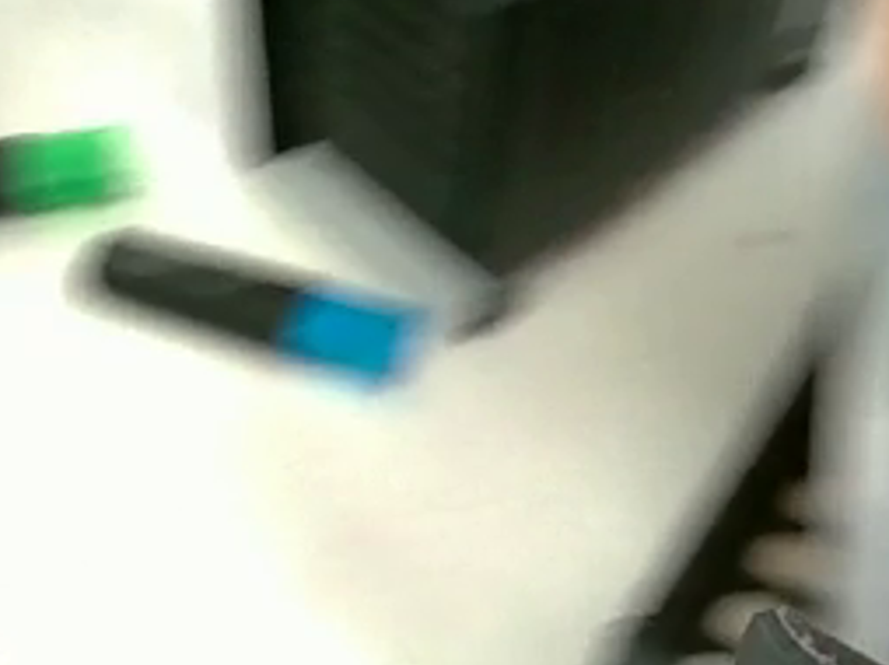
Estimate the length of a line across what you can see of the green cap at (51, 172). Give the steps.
Physical span ≈ 4.6 cm
Opposite edges: (1, 179), (136, 161)
Span in pixels = sqrt((136 - 1)^2 + (179 - 161)^2) = 136 px
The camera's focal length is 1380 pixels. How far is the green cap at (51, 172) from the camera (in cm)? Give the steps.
Distance from the camera = focal length * physical span / span in pixels = 1380 * 4.6 / 136 = 46.7 cm
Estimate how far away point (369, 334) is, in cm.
42.0
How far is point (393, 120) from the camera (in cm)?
41.4
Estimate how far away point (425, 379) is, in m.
0.42
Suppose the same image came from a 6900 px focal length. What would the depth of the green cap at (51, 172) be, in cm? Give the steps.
Distance from the camera = focal length * physical span / span in pixels = 6900 * 4.6 / 136 = 233.4 cm
